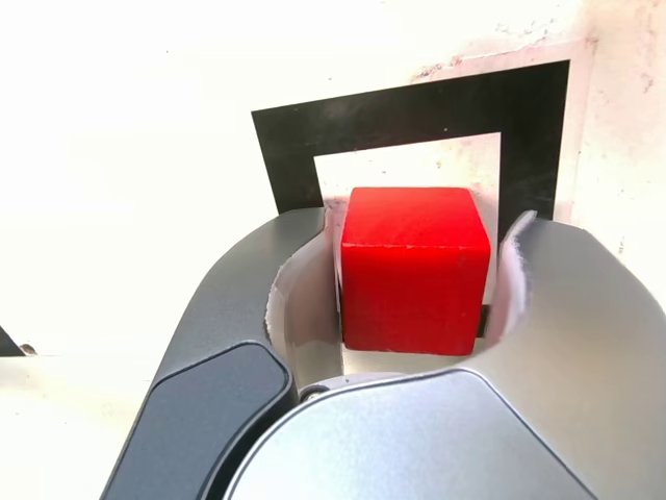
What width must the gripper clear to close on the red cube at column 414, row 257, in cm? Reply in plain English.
Edge to edge, the red cube at column 414, row 257 spans 3.8 cm.

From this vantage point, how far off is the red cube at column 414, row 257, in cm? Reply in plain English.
Looking through the camera, the red cube at column 414, row 257 is about 10.6 cm away.

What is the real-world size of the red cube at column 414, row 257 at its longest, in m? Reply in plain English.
The true length of the red cube at column 414, row 257, not its pixel size, is 0.055 m.

